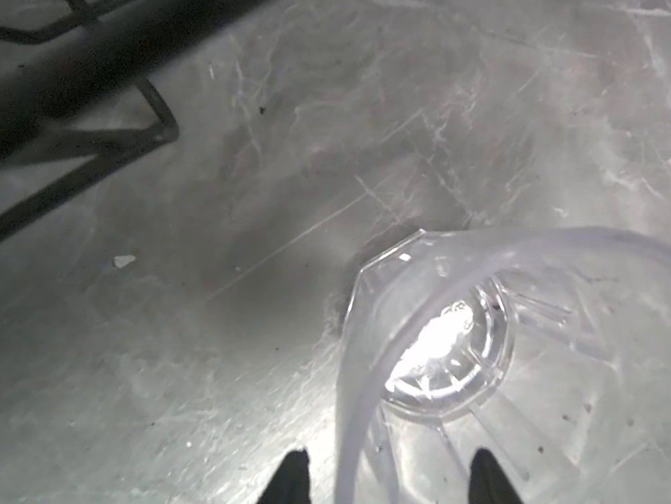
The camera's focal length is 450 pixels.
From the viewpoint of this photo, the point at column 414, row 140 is 154 millimetres away.
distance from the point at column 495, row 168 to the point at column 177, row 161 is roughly 110 millimetres
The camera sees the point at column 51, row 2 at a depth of 140 millimetres.
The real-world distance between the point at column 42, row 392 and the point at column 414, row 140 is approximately 142 millimetres.
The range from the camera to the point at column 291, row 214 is 154 millimetres.
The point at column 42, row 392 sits 155 millimetres from the camera.
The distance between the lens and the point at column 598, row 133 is 159 millimetres.
